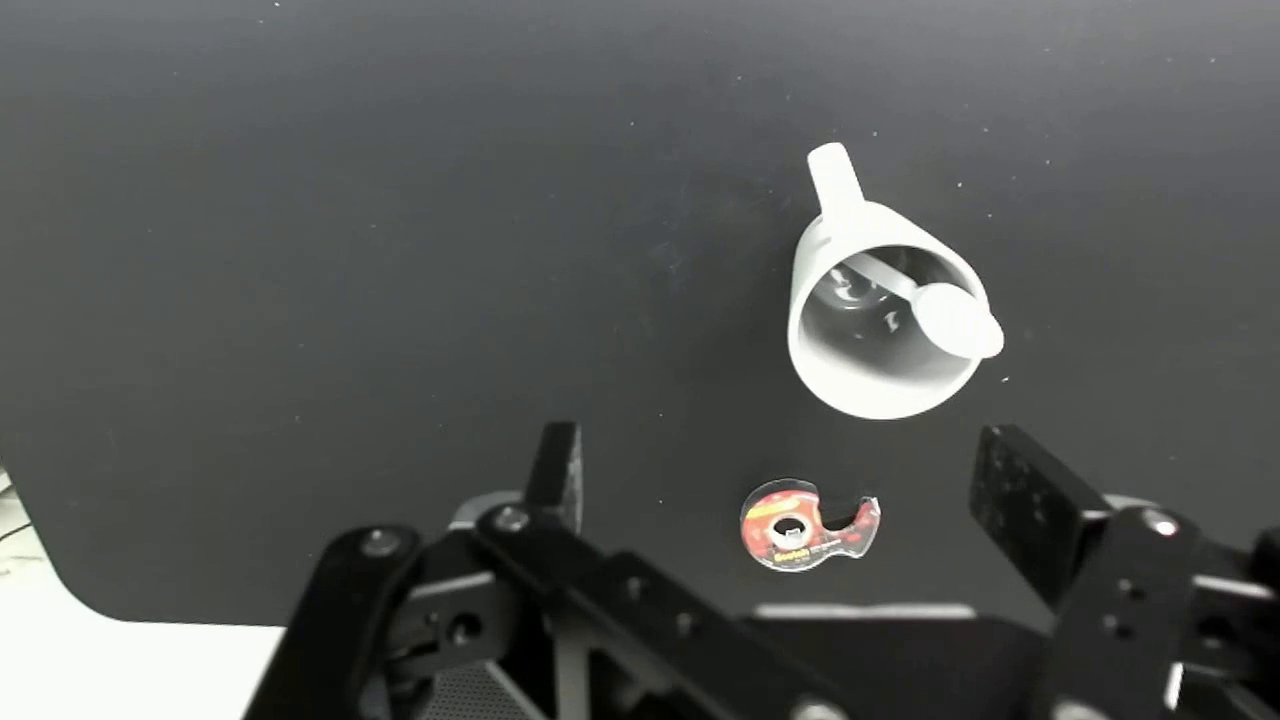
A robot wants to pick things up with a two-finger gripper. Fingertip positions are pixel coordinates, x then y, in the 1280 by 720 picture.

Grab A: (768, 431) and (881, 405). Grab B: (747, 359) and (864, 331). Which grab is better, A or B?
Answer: B

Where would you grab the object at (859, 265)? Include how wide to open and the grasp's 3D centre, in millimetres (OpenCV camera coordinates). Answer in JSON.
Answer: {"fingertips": [[769, 334], [923, 209]], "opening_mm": 90, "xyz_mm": [94, -42, 345]}

